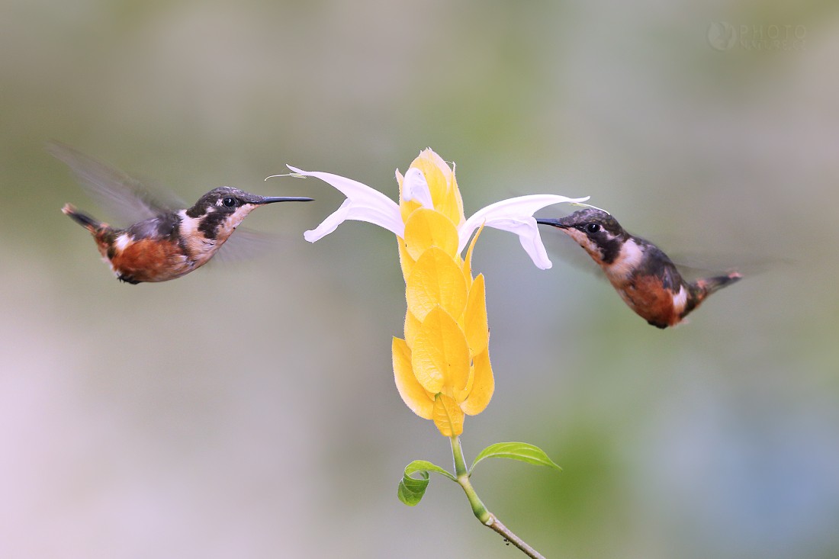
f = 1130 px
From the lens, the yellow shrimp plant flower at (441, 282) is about 0.29 m away.
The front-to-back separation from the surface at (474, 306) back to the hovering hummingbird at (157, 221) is 0.08 m.
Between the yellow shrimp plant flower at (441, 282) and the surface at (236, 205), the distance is 0.08 m.
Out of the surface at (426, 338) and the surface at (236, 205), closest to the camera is the surface at (426, 338).
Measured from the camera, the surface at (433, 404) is 0.31 m away.
